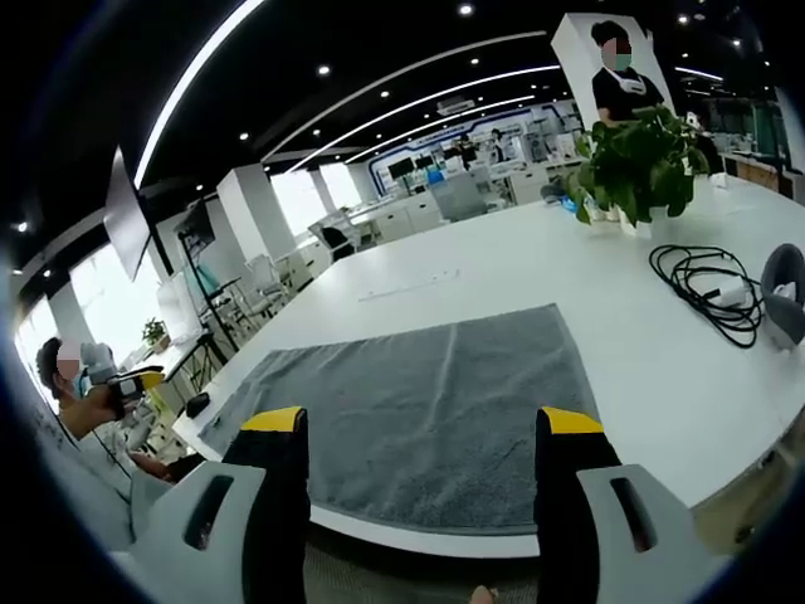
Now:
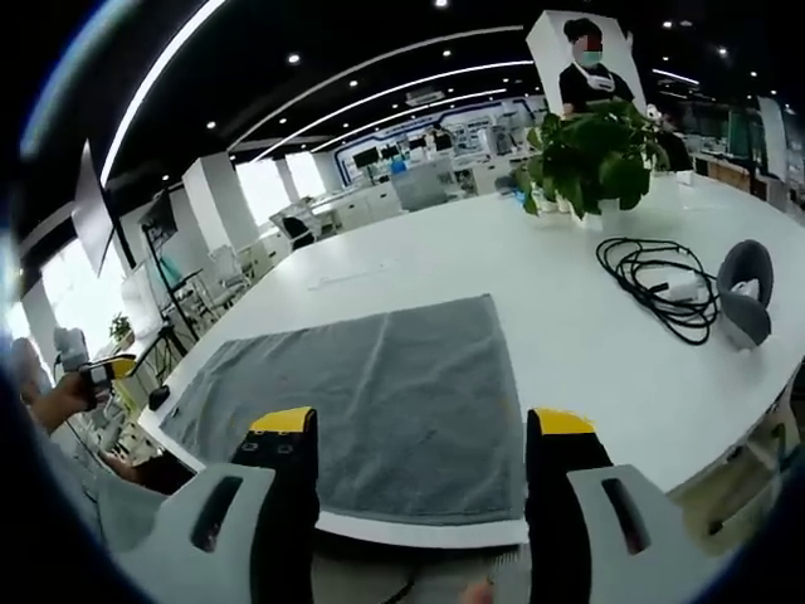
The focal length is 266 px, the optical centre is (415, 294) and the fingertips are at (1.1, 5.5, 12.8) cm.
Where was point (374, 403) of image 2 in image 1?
[449, 418]
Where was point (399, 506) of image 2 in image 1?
[486, 520]
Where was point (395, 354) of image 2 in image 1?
[467, 367]
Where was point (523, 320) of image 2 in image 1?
[591, 330]
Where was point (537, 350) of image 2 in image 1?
[608, 360]
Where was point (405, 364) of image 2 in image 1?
[478, 377]
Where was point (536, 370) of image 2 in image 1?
[609, 380]
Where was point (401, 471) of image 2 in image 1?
[484, 485]
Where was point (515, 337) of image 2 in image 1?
[584, 348]
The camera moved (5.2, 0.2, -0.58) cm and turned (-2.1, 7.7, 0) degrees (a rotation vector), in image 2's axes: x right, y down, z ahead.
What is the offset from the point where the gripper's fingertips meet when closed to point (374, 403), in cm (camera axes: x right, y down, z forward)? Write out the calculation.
Same point in image 1: (449, 418)
Lens distortion: too large to triangulate
Estimated depth ≈ 30.6 cm
Right of the camera ≈ -5.1 cm
Down from the camera ≈ 13.4 cm
Offset = (right, down, depth) − fingertips = (-5.1, 13.4, 30.6) − (1.1, 5.5, 12.8) = (-6.2, 7.9, 17.8) cm
If I closed now, would that point be between the fingertips? no
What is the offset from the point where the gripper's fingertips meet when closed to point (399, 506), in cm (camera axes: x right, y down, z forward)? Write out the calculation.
Same point in image 1: (486, 520)
Lens distortion: too large to triangulate
Estimated depth ≈ 18.4 cm
Right of the camera ≈ -1.5 cm
Down from the camera ≈ 19.2 cm
Offset = (right, down, depth) − fingertips = (-1.5, 19.2, 18.4) − (1.1, 5.5, 12.8) = (-2.6, 13.7, 5.6) cm
If I closed now, would that point be between the fingertips? no
